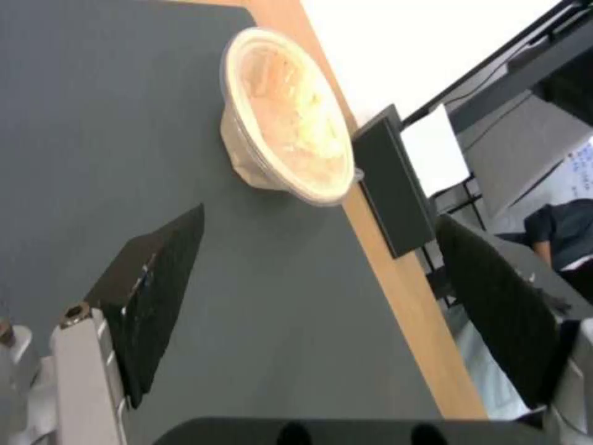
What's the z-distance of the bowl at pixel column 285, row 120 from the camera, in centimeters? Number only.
35.9

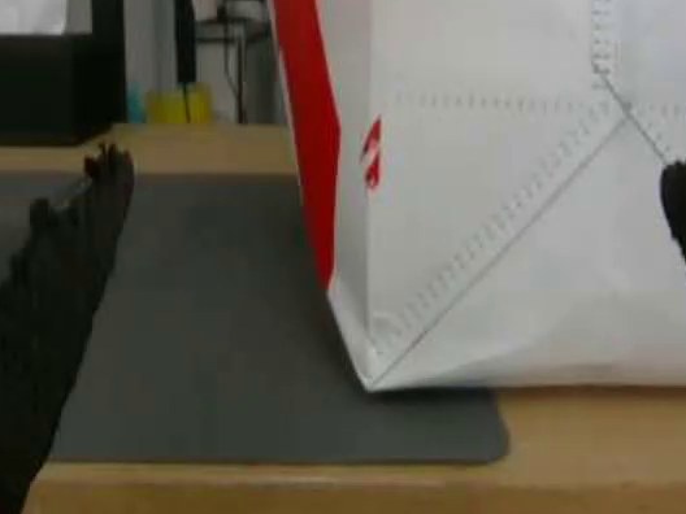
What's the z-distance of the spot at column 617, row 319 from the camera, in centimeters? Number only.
27.0

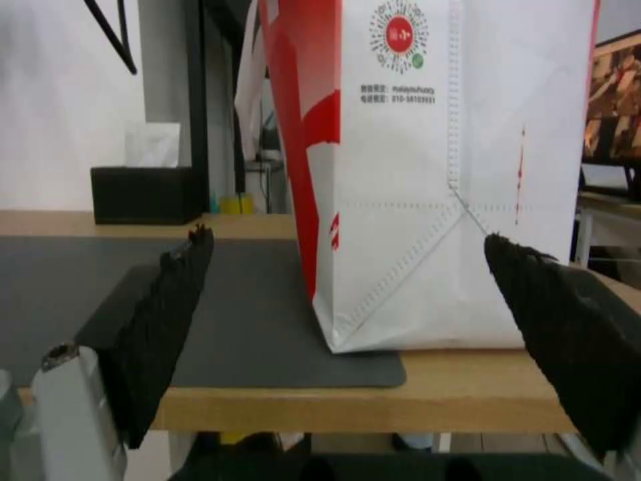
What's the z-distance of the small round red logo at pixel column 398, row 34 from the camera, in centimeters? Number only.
24.4

